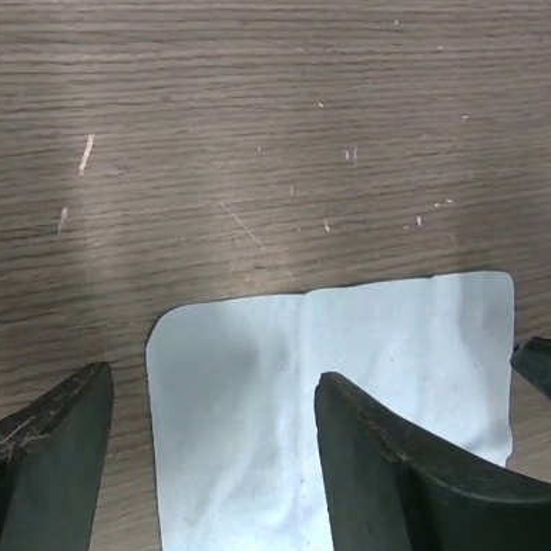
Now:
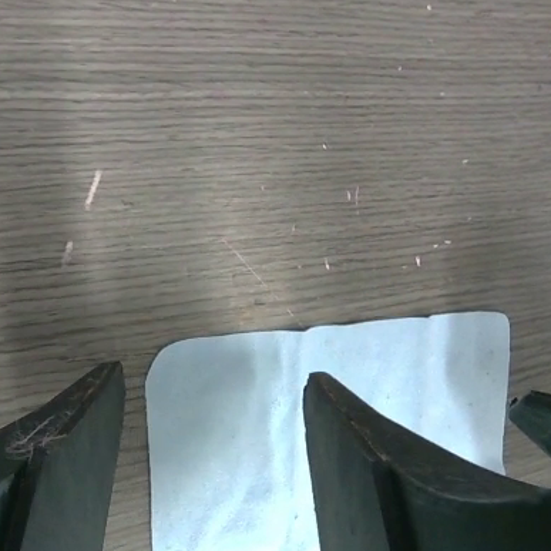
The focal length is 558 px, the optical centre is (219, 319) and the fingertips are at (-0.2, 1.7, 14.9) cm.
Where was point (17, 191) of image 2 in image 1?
[10, 157]
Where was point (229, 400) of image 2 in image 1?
[232, 366]
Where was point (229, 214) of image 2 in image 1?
[226, 176]
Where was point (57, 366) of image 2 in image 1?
[58, 335]
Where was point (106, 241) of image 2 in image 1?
[102, 206]
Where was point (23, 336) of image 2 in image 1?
[22, 305]
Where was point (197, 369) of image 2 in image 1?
[198, 335]
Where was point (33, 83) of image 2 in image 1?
[21, 45]
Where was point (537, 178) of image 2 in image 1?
[540, 133]
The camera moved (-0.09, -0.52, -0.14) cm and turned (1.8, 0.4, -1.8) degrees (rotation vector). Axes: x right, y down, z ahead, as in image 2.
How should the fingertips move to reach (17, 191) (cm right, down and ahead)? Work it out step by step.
Same point in image 1: (10, 157)
Lens distortion: small
Corrected for the turn = (10, 157) rotated by (-1.8, -0.4, 1.8) degrees = (12, 169)
Disparity in y = 169 − 191 = -22 px
Pixels from centre = 169 − 319 = -150 px
Depth = (focal length × move down − pixels from centre × move ahead) ÷ disparity = (558 × (-0.52) − (-150) × (-0.14)) ÷ (-22) = (-290.16 − 21) ÷ (-22) = -311.16 ÷ (-22) = 14.1 cm
Right of the camera = (x − centre x) × depth ÷ focal length = (17 − 219) × 14.1 ÷ 558 = -5.1 cm
Down from the camera = (y − centre y) × depth ÷ focal length = (191 − 319) × 14.1 ÷ 558 = -3.2 cm
Offset = (right, down, depth) − fingertips = (-5.1, -3.2, 14.1) − (-0.2, 1.7, 14.9) = (-4.9, -4.9, -0.8) cm
If I closed now, would that point be between the fingertips? no
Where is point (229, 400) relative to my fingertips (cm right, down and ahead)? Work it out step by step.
Same point in image 1: (232, 366)
Lens distortion: small
Corrected for the turn = (232, 366) rotated by (-1.8, -0.4, 1.8) degrees = (226, 384)
Disparity in y = 384 − 400 = -16 px
Pixels from centre = 384 − 319 = 65 px
Depth = (focal length × move down − pixels from centre × move ahead) ÷ disparity = (558 × (-0.52) − 65 × (-0.14)) ÷ (-16) = (-290.16 − (-9.1)) ÷ (-16) = -281.06 ÷ (-16) = 17.6 cm
Right of the camera = (x − centre x) × depth ÷ focal length = (229 − 219) × 17.6 ÷ 558 = 0.3 cm
Down from the camera = (y − centre y) × depth ÷ focal length = (400 − 319) × 17.6 ÷ 558 = 2.6 cm
Offset = (right, down, depth) − fingertips = (0.3, 2.6, 17.6) − (-0.2, 1.7, 14.9) = (0.5, 0.9, 2.7) cm
If I closed now, would that point be between the fingertips? no
